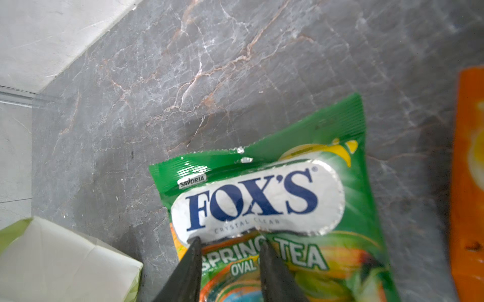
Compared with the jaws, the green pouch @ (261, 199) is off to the right.
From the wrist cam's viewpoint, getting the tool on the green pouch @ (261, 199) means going up.
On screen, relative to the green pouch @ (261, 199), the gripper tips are lower.
